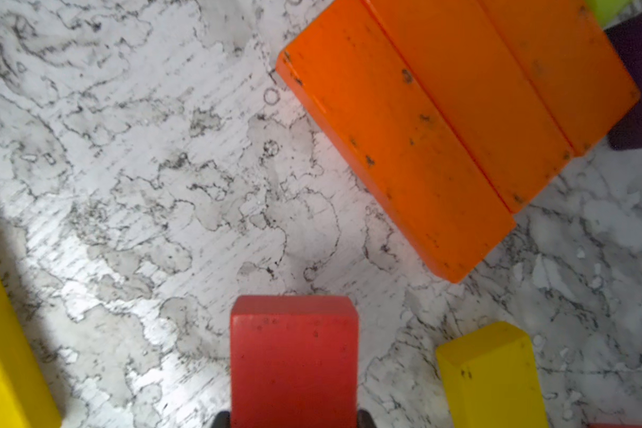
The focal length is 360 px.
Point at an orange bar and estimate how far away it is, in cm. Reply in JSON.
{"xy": [342, 69], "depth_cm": 10.6}
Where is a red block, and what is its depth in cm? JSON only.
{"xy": [292, 335], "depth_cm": 7.9}
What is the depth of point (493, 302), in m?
0.14
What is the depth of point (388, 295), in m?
0.13
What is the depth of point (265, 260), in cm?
12.3
